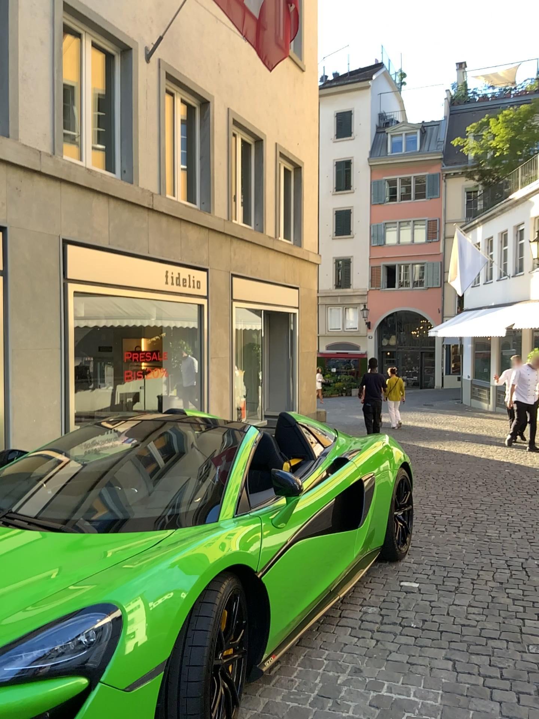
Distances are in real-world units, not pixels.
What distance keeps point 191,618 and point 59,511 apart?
786 millimetres

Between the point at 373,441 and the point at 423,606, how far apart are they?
115 cm

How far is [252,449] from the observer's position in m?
2.89

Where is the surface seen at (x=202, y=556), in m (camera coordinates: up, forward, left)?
(-0.73, 2.14, 0.24)

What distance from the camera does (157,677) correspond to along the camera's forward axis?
1.87 meters

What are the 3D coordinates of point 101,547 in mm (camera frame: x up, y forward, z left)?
(-712, 2174, 608)

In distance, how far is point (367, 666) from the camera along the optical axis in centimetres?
281

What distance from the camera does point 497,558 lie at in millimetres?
4441

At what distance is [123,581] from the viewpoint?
1.96m

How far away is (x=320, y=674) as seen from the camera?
108 inches

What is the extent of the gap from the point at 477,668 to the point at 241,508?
1.34 m

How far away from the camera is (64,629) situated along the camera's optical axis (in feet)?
5.88

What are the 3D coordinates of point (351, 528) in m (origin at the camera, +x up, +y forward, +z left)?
(-1.05, 3.58, -0.49)

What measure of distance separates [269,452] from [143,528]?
0.77m

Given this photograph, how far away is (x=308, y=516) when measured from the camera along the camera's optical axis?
302cm

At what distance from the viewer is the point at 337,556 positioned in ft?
10.8
